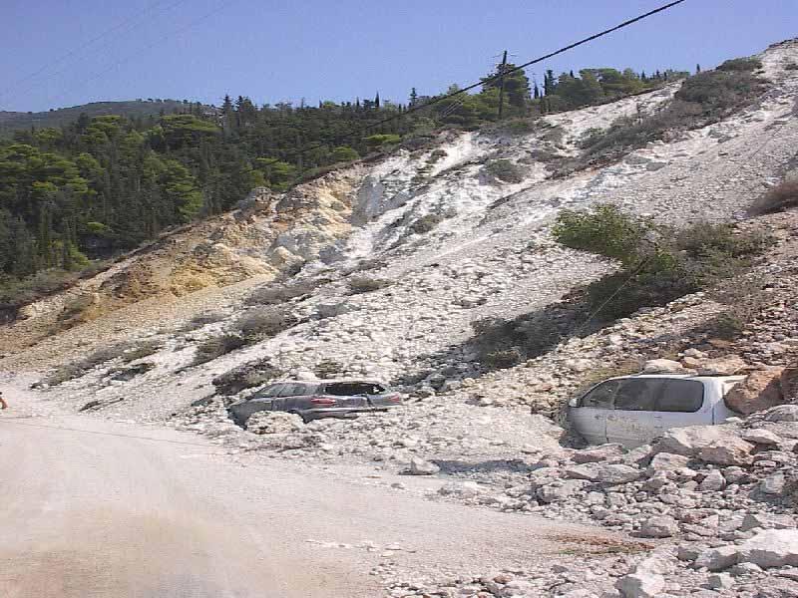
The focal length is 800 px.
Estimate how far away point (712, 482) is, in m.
7.445
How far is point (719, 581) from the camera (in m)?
5.049
